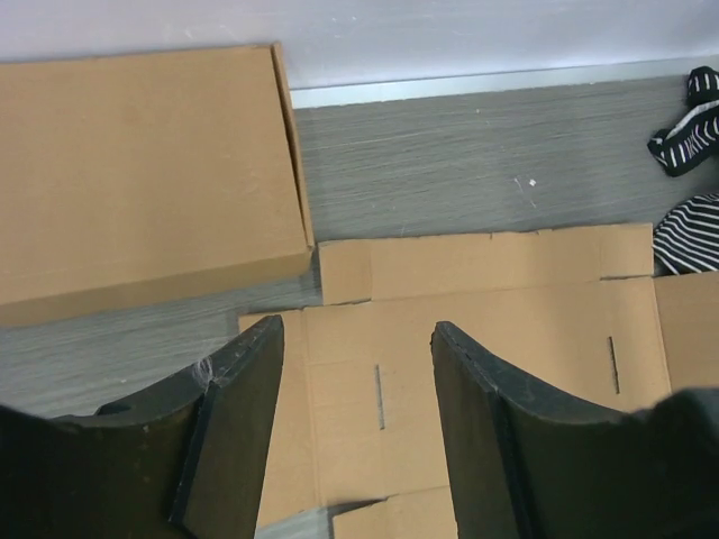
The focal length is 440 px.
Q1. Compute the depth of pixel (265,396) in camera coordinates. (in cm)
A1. It's 12.4 cm away.

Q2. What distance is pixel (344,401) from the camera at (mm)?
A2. Maybe 403 mm.

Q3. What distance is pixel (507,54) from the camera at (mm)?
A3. Estimated at 464 mm.

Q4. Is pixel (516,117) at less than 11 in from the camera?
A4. nope

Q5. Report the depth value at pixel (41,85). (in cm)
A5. 32.9 cm.

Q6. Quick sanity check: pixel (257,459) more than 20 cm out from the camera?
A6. nope

